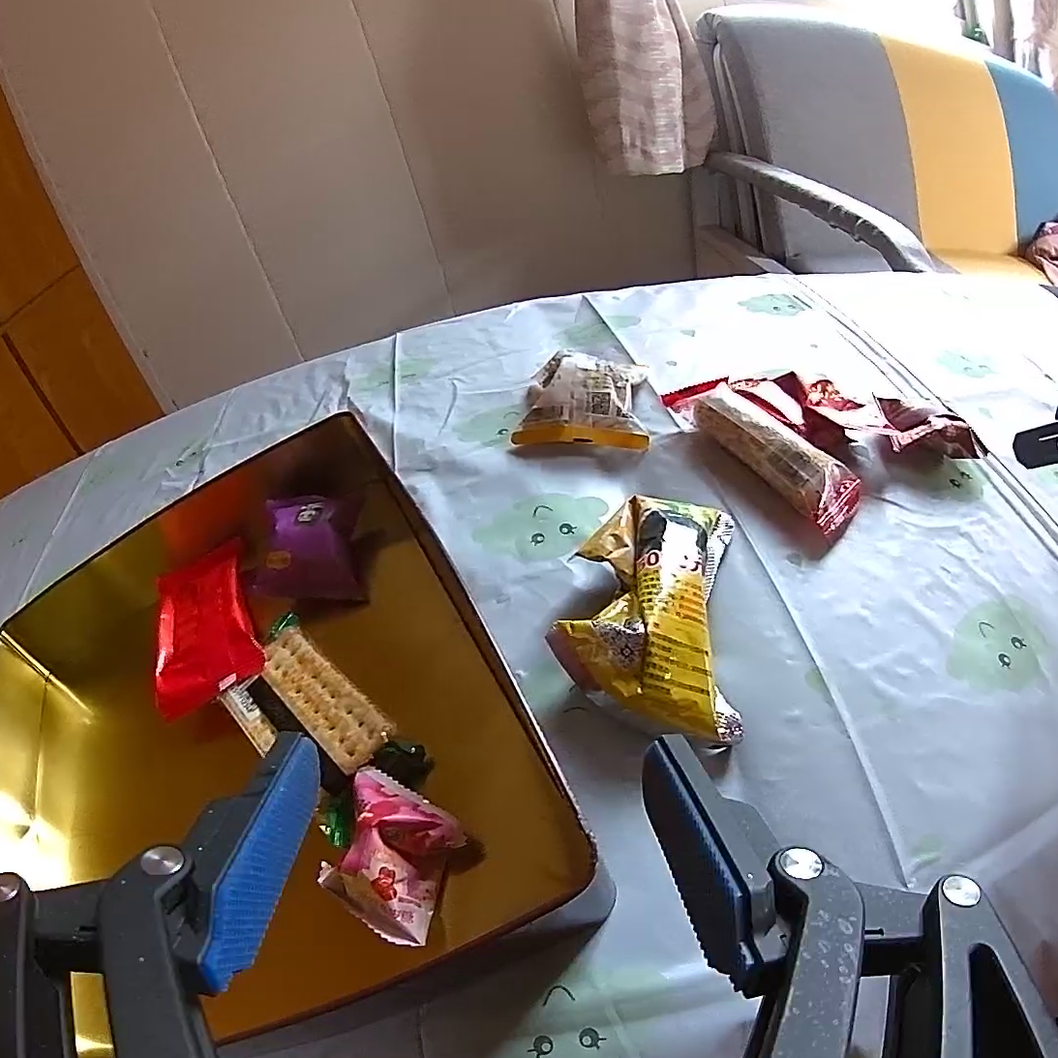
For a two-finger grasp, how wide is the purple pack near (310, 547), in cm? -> 4.8 cm
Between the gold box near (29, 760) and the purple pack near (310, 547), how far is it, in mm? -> 218 mm
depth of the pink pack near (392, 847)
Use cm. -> 17.4 cm
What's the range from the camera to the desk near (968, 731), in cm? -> 16.3 cm
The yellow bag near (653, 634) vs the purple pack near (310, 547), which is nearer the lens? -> the yellow bag
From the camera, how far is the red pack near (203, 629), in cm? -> 27.0 cm
